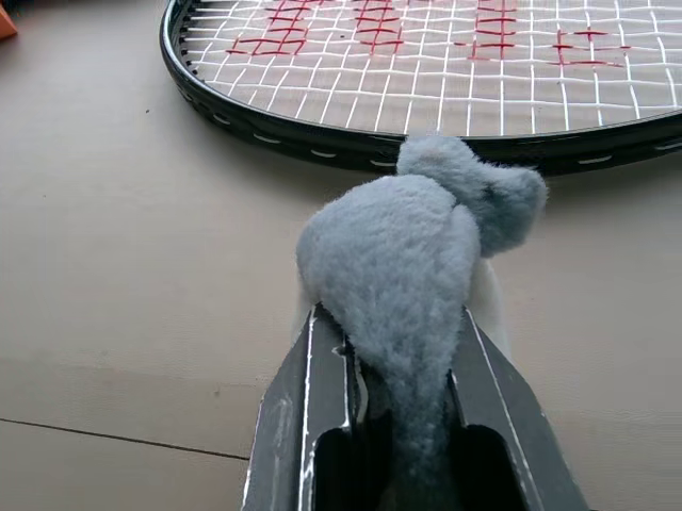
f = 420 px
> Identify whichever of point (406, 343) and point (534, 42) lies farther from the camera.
Point (534, 42)
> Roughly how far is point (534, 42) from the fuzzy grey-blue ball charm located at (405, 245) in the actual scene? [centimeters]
18.8 centimetres
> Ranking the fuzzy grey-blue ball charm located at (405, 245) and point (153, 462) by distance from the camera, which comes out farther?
Point (153, 462)
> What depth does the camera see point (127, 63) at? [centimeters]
25.2 centimetres
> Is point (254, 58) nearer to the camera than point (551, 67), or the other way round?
Point (551, 67)
